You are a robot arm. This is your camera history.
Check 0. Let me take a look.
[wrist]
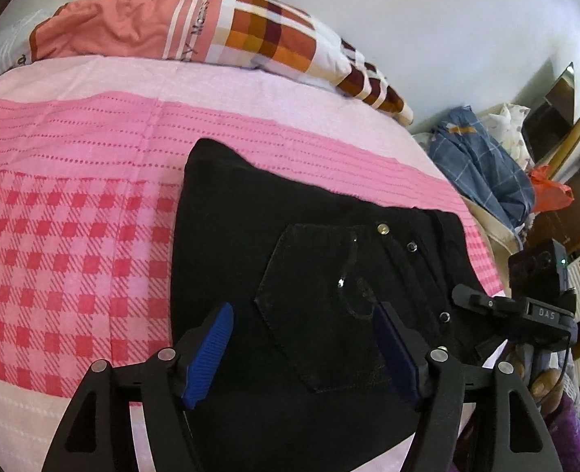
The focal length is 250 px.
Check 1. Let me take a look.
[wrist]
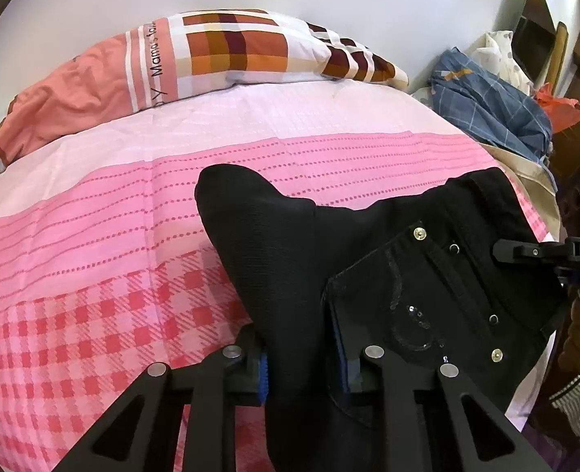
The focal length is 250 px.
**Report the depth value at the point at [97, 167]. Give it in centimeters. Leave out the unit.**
22.0

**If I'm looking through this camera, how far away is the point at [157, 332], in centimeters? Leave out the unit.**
14.4

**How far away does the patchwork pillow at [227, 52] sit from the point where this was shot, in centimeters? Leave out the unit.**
30.4

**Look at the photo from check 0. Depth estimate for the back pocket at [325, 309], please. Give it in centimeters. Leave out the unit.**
16.3

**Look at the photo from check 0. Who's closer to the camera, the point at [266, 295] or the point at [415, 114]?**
point at [266, 295]

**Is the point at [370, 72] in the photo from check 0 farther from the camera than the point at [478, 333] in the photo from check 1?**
Yep.

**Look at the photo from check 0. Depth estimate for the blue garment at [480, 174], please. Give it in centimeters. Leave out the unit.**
66.2

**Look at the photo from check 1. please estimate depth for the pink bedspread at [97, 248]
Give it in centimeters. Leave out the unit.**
16.7

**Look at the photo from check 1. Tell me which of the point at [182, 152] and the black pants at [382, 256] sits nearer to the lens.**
black pants at [382, 256]

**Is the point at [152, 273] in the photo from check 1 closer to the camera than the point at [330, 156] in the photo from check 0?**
Yep.

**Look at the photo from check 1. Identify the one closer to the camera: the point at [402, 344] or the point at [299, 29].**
point at [402, 344]

